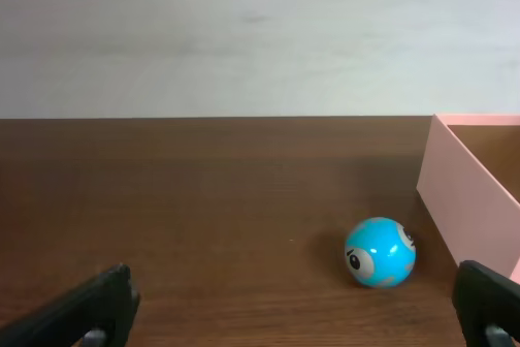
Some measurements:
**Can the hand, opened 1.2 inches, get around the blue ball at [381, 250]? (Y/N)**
N.

